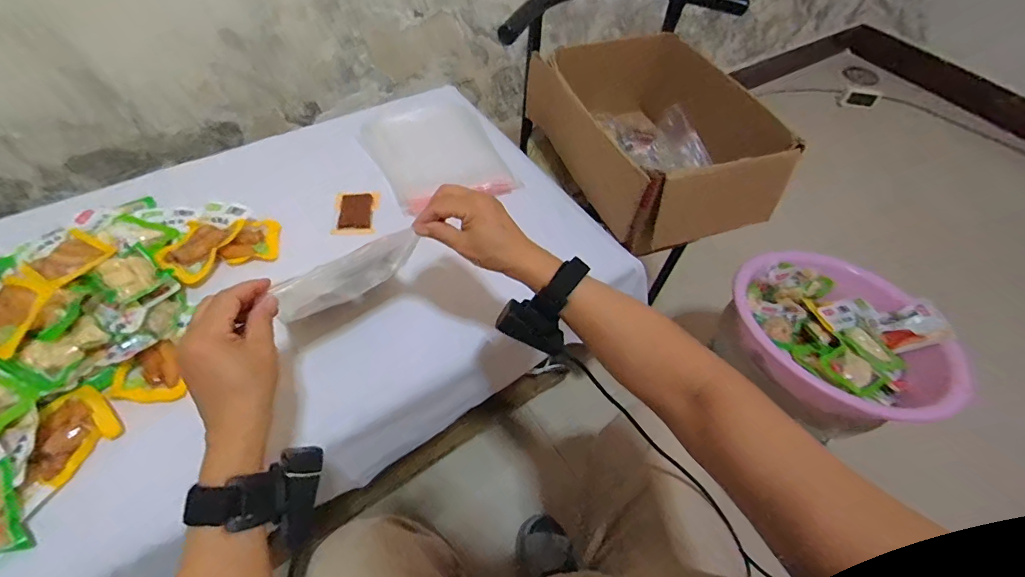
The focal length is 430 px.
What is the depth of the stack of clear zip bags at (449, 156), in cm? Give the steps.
Edges: (362, 127), (519, 186)
True size ~ 29.8 cm
Size in pixels = sqrt((519 - 362)**2 + (186 - 127)**2) = 168 px
Depth = focal length * true size / size in pixels = 430 * 29.8 / 168 = 76.3 cm
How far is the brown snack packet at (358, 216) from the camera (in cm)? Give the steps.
Edges: (335, 205), (378, 205)
True size ~ 6.9 cm
Size in pixels = 378 - 335 = 43 px
Depth = focal length * true size / size in pixels = 430 * 6.9 / 43 = 69.0 cm
